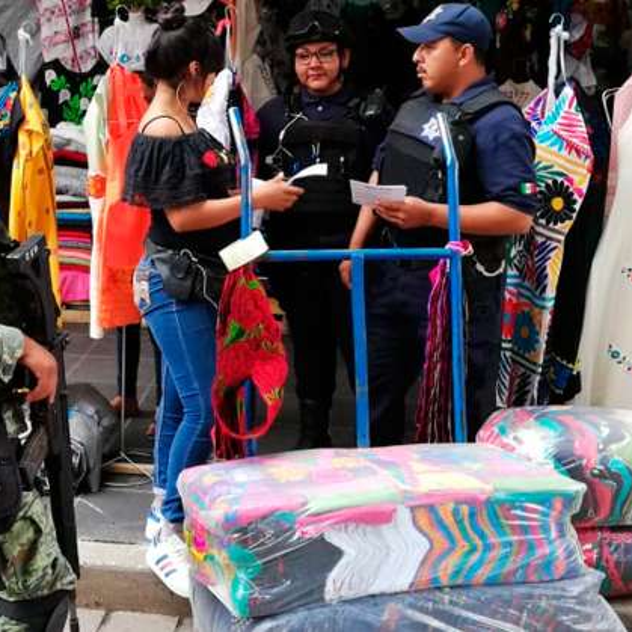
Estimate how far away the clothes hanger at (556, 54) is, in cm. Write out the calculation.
Edges: (558, 14), (553, 103)
Physical span ~ 34.8 cm
Span in pixels = sqrt((558 - 553)**2 + (103 - 14)**2) = 89 px
Focal length ~ 1050 px
Distance = focal length * physical span / span in pixels = 1050 * 34.8 / 89 = 410.6 cm
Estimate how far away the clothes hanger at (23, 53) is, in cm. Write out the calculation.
Edges: (24, 23), (25, 77)
Physical span ~ 23.6 cm
Span in pixels = sqrt((25 - 24)**2 + (77 - 23)**2) = 54 px
Distance = focal length * physical span / span in pixels = 1050 * 23.6 / 54 = 458.9 cm
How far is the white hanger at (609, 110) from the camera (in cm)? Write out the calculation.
Edges: (617, 87), (609, 128)
Physical span ~ 17.1 cm
Span in pixels = sqrt((617 - 609)**2 + (128 - 87)**2) = 42 px
Distance = focal length * physical span / span in pixels = 1050 * 17.1 / 42 = 427.5 cm
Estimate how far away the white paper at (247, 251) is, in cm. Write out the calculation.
Edges: (222, 263), (265, 239)
Physical span ~ 12.9 cm
Span in pixels = sqrt((265 - 222)**2 + (263 - 239)**2) = 49 px
Distance = focal length * physical span / span in pixels = 1050 * 12.9 / 49 = 276.4 cm
